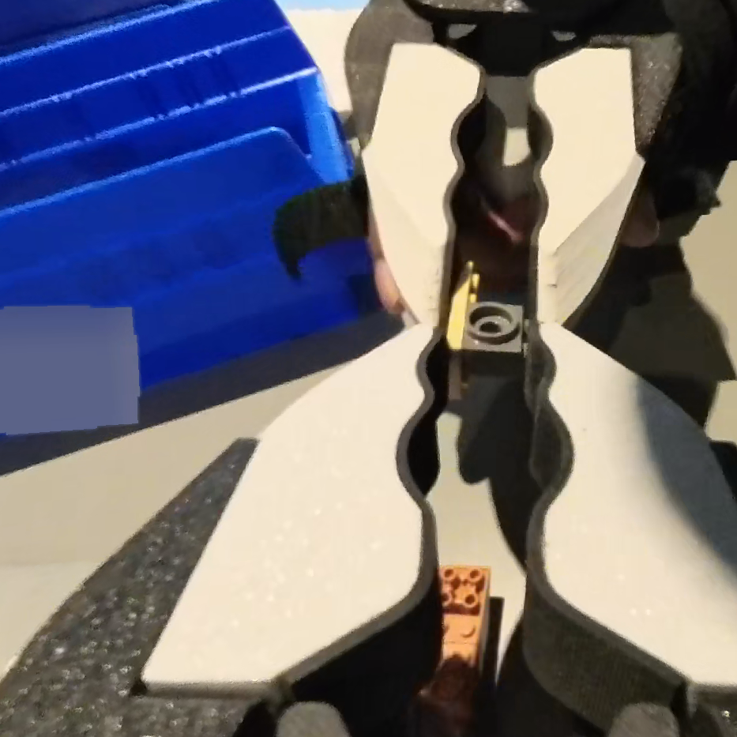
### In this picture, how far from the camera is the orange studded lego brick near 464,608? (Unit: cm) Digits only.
18.2

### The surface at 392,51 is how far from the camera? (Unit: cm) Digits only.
18.4

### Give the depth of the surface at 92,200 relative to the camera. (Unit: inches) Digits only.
9.9

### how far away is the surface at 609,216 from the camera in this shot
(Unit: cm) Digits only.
14.5

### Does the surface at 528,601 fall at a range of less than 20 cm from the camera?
Yes.

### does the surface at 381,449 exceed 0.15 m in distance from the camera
No.

